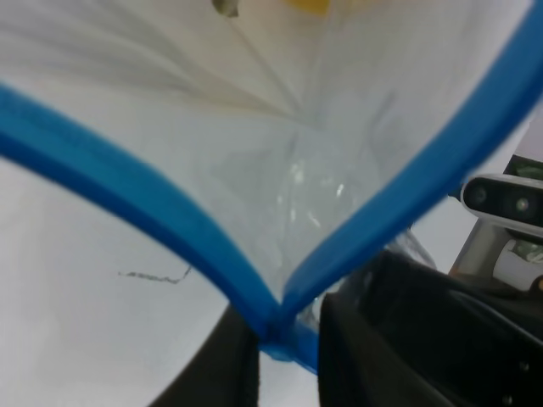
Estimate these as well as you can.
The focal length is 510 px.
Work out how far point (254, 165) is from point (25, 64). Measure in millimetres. 100 mm
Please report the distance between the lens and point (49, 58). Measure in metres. 0.16 m
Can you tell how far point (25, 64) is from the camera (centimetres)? 15 cm
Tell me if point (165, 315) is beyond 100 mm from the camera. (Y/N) Y
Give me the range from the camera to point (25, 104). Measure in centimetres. 16 cm
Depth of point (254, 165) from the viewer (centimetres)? 23 cm
